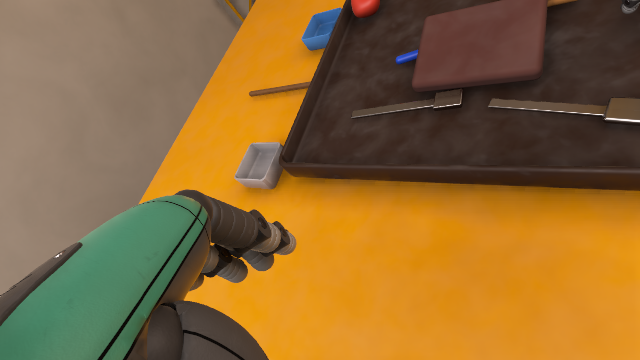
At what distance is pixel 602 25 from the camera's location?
43.1 centimetres

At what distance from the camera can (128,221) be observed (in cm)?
10.8

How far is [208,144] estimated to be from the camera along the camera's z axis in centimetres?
75.9

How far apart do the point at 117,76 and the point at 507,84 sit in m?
1.949

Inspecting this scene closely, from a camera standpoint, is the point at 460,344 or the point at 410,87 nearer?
the point at 460,344

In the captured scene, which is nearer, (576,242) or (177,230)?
(177,230)

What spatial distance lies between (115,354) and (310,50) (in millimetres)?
719

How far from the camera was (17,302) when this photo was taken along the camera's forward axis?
78 mm

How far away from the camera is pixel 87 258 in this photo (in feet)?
0.300

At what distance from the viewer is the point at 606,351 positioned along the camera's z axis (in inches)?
11.69

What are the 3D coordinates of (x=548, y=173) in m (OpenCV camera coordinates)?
(0.211, -0.006, 0.354)

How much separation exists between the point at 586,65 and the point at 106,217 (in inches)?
79.92

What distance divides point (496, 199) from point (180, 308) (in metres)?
0.378

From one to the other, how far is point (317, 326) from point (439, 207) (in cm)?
19.2

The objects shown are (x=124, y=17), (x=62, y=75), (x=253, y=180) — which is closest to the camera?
(x=253, y=180)

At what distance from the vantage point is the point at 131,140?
6.505 feet

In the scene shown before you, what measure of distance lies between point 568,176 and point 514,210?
0.059 m

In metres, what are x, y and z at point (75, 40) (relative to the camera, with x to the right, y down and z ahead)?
(-1.119, -0.638, 1.757)

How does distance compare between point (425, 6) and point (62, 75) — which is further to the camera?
point (62, 75)

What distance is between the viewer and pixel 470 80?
1.515ft

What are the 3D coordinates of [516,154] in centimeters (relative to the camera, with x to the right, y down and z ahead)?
(20.7, -2.7, 40.5)

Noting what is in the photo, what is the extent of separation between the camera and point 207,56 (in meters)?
2.322

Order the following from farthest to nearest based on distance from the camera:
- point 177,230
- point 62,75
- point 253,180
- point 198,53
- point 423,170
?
1. point 198,53
2. point 62,75
3. point 253,180
4. point 423,170
5. point 177,230
